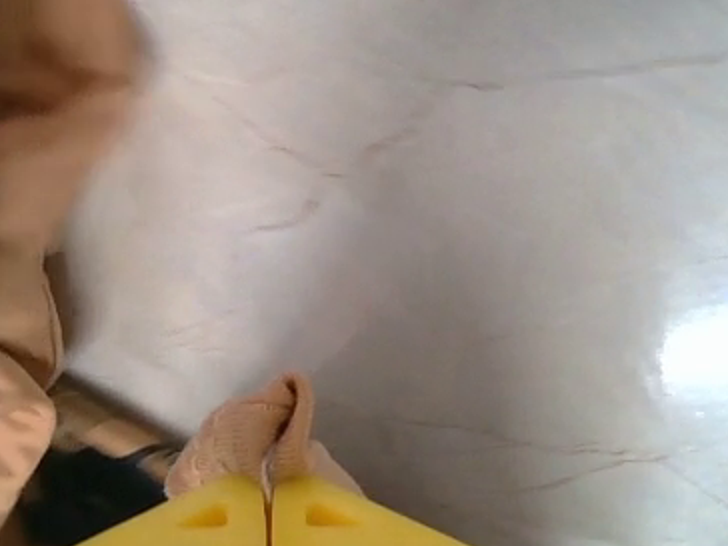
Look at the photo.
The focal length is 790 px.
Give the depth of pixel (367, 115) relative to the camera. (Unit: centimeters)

Somewhere near 16.4 centimeters.

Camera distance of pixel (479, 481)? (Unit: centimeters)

Pixel (479, 481) sits about 19.7 centimeters away.

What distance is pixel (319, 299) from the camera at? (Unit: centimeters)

Approximately 19.4 centimeters.

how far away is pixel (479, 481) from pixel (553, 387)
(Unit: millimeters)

Roughly 37 millimeters in a straight line.

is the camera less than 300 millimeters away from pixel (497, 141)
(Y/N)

Y

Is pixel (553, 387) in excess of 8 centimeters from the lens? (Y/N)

Y

